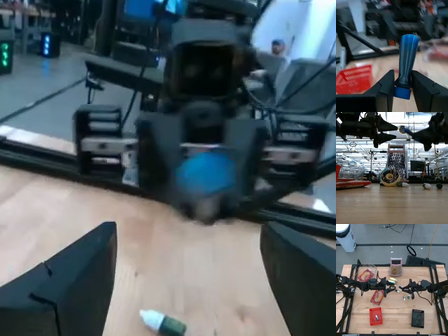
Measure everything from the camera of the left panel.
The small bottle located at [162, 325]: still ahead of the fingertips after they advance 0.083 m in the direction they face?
yep
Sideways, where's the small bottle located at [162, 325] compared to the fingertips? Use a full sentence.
Taken left-right from the claw, the small bottle located at [162, 325] is located 0.006 m to the left.
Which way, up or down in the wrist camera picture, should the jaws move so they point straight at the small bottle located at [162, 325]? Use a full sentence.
To line up on the small bottle located at [162, 325], the camera view shows the gripper should go down.
